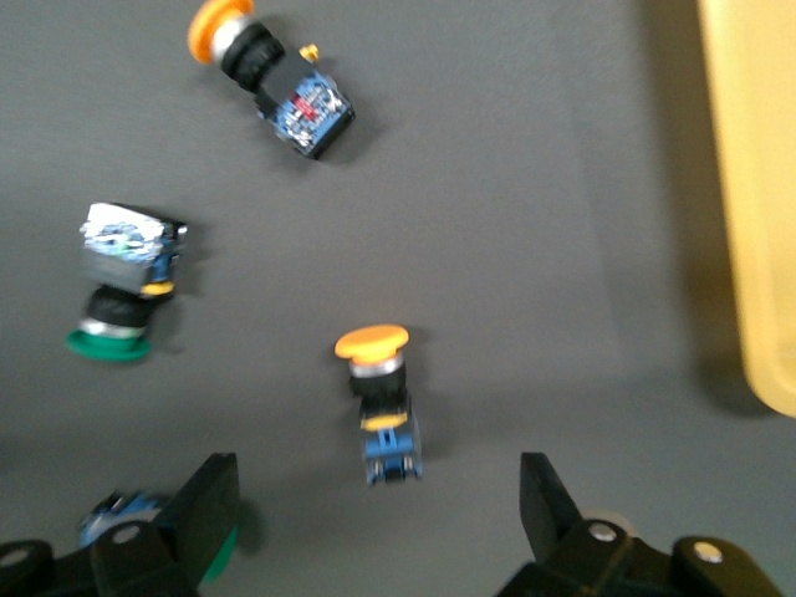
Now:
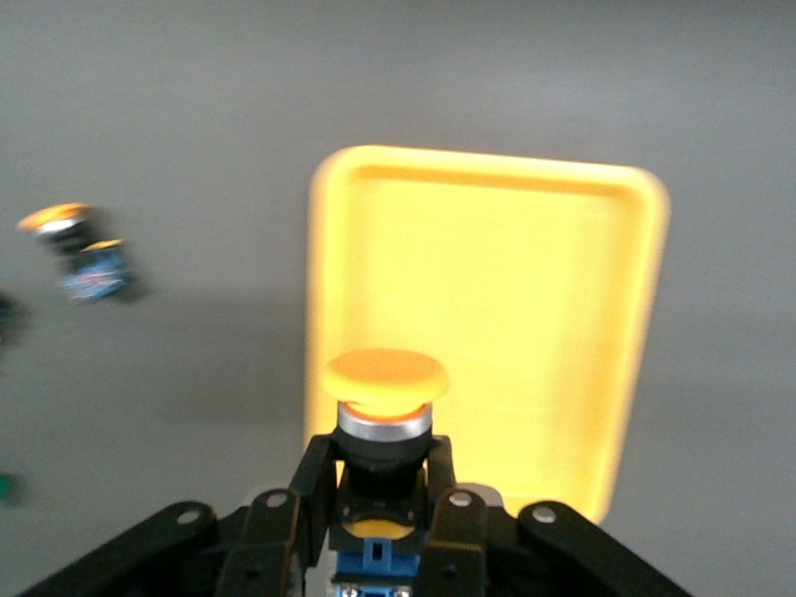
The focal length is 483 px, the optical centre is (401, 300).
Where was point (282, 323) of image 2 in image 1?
[606, 110]
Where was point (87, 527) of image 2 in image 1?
[369, 553]
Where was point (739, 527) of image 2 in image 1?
out of view
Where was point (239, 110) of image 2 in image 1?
out of view
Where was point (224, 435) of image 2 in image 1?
[549, 336]
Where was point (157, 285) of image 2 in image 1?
[393, 112]
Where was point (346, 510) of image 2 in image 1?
moved
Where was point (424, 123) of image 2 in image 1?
out of view
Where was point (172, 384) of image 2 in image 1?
[450, 275]
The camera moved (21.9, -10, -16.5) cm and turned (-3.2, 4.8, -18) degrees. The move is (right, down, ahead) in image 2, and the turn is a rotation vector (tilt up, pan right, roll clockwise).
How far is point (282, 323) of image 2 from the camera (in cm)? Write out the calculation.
Match in image 1: (606, 110)
Lens distortion: small
Without the rotation = (606, 110) rotated by (3.2, -4.8, 18) degrees = (615, 152)
Parallax in x = 615 - 282 = 333 px
Pixels from centre = 615 - 401 = 214 px
Depth = (focal length * move right - pixels from centre * move ahead) / parallax = (483 * 21.9 - 214 * (-16.5)) / 333 = (10577.7 - (-3531)) / 333 = 14108.7 / 333 = 42.4 cm
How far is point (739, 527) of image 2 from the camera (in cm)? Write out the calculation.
Match in image 1: out of view, so can't triangulate
Depth by eye ~ 48.0 cm
